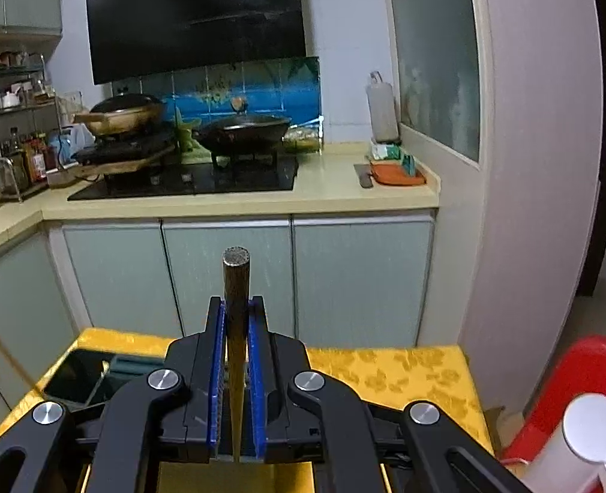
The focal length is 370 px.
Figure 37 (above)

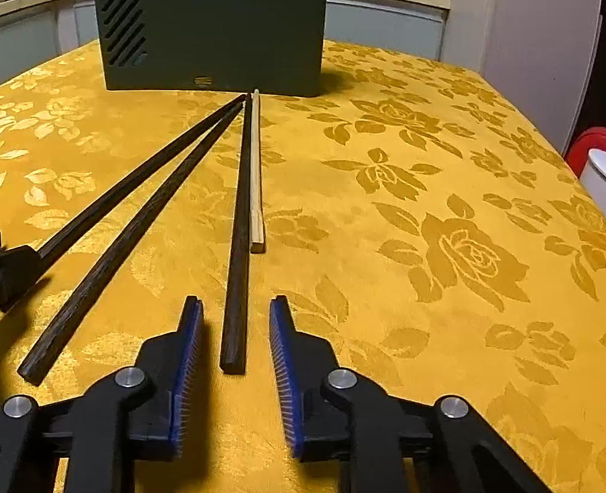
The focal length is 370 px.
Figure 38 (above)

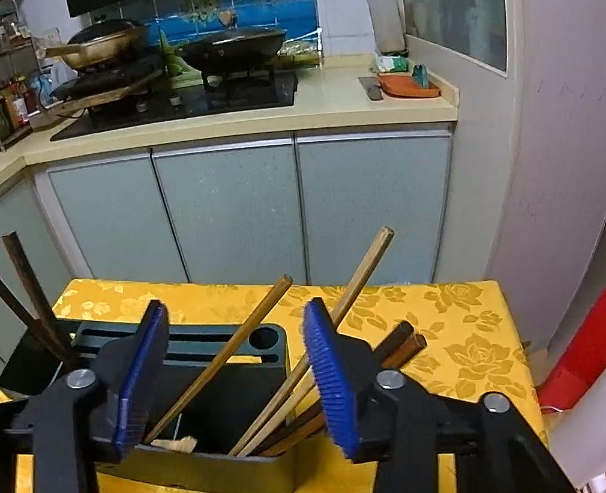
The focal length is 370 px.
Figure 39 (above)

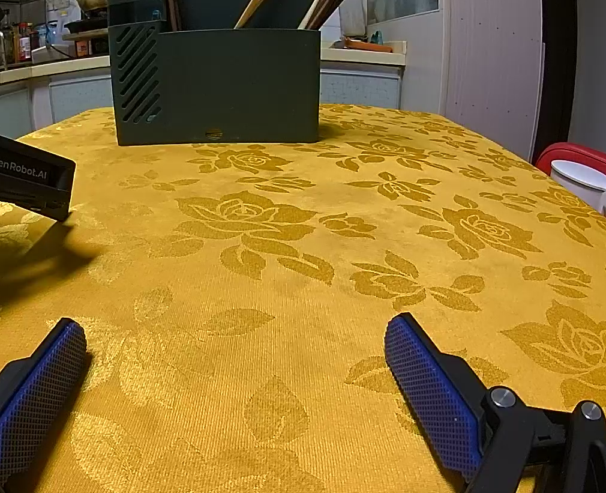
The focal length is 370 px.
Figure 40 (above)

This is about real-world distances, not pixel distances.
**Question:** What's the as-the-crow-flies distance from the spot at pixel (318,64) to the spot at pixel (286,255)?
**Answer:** I get 23.7 cm.

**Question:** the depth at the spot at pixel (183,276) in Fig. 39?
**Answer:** That's 110.0 cm.

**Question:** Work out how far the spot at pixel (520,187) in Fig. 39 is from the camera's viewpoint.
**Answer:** I'd estimate 58.6 cm.

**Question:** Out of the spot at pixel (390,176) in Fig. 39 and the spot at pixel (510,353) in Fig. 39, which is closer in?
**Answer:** The spot at pixel (510,353) in Fig. 39.

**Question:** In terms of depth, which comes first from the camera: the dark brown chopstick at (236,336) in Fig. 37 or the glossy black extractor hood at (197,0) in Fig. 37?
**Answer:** Should be the dark brown chopstick.

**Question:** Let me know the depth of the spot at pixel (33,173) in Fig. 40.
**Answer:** Maybe 12.4 cm.

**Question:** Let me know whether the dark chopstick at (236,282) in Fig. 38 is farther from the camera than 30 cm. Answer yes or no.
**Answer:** No

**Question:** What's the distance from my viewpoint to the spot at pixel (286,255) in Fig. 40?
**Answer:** About 17.3 cm.

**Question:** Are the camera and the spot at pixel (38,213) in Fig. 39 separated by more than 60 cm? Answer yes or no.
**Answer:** Yes

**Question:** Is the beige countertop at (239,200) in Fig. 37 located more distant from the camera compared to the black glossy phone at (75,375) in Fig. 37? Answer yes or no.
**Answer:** Yes

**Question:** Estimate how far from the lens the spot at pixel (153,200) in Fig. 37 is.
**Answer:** Roughly 98.4 cm from the viewpoint.

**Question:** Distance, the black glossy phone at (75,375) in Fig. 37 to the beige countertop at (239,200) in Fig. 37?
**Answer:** Estimated: 69.1 cm.

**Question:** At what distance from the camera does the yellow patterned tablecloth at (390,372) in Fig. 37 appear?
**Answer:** Its depth is about 51.7 cm.

